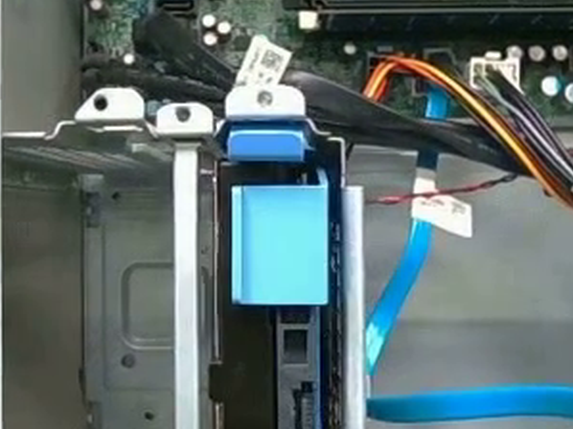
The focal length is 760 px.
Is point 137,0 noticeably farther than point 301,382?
Yes

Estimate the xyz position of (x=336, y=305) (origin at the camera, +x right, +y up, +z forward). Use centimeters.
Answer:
(1.2, -2.1, 17.8)

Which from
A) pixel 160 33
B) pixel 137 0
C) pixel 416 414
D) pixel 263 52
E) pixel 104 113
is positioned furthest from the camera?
pixel 137 0

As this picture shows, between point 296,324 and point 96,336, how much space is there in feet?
0.563

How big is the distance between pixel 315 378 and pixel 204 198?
0.158ft

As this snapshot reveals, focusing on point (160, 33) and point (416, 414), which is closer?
point (416, 414)

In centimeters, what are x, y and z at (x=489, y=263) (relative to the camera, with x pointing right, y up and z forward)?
(8.6, -2.1, 32.5)

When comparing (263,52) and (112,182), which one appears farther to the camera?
(112,182)

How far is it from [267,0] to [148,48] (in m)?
0.061

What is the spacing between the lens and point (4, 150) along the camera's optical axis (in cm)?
18.5

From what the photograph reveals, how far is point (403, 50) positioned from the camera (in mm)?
298

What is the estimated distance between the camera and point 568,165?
0.250 meters

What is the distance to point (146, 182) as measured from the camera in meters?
0.319

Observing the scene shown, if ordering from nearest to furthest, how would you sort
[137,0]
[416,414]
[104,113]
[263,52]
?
[104,113]
[416,414]
[263,52]
[137,0]

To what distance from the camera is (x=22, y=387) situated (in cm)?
22.4

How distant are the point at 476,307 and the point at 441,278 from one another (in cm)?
1.9

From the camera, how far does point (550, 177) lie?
25.3cm

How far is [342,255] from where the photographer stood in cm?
17.7

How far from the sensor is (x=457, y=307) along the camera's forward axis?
0.324m

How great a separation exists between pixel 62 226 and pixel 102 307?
0.049m

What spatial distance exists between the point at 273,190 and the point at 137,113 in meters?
0.034

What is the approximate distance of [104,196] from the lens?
12.60 inches

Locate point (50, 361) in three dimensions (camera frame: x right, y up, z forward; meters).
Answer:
(-0.082, -0.051, 0.263)
